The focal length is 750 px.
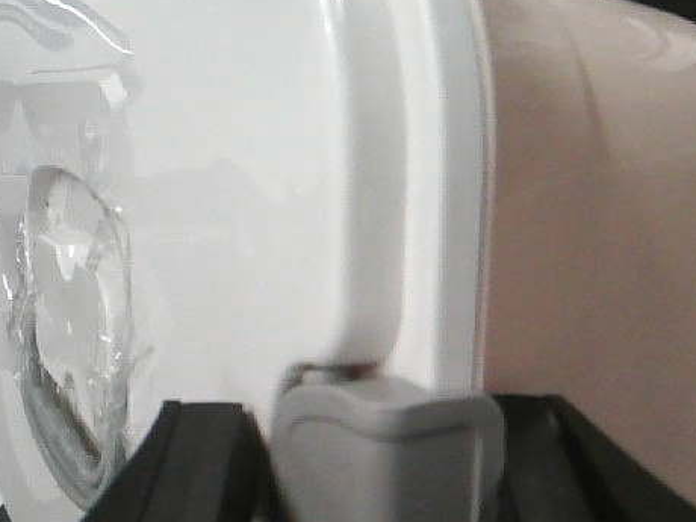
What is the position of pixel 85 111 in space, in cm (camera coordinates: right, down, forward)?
(-5.2, -3.0, 14.9)

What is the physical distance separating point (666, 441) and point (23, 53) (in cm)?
16.4

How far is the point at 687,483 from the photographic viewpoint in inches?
6.22

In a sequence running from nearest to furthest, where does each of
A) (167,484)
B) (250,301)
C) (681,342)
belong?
(167,484) < (250,301) < (681,342)

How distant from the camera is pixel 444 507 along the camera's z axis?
9.0 centimetres

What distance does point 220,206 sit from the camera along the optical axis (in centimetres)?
11.1

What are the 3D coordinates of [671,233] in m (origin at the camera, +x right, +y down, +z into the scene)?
(0.055, -0.005, 0.126)

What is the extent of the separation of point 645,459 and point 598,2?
0.088 m

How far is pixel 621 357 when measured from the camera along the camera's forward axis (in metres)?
0.124

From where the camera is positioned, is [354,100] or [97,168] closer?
[354,100]

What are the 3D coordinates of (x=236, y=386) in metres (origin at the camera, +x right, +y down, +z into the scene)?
(-0.017, 0.019, 0.112)

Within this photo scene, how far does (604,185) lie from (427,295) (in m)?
0.037

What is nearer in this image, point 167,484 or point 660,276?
point 167,484

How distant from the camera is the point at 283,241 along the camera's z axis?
4.48 inches

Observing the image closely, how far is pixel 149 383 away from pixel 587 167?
8.8cm

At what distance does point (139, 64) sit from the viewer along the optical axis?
0.415 ft

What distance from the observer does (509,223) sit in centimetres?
11.5

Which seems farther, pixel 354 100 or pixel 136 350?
pixel 136 350

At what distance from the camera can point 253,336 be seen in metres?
0.110

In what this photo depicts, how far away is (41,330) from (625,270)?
0.173 m

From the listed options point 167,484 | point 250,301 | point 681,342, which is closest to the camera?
point 167,484

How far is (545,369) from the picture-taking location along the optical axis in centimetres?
11.6

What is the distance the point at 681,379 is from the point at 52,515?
183mm
